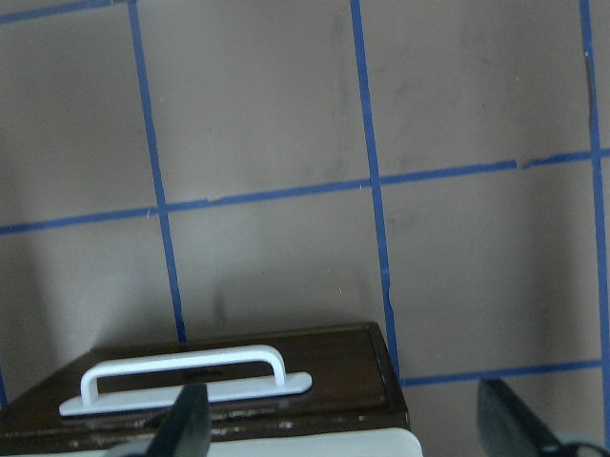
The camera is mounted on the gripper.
nearer the camera, the spot at pixel (289, 373) or the spot at pixel (431, 423) = the spot at pixel (289, 373)
measured depth of the spot at pixel (457, 134) = 47.2 cm
distance from the spot at pixel (385, 105) to the spot at pixel (431, 423) = 36.3 cm
distance from camera to the spot at pixel (385, 105) = 47.2 cm
3D dist the spot at pixel (523, 367) to the spot at pixel (506, 55) = 34.0 cm
line length the spot at pixel (289, 373) to the spot at pixel (525, 241) = 29.4 cm
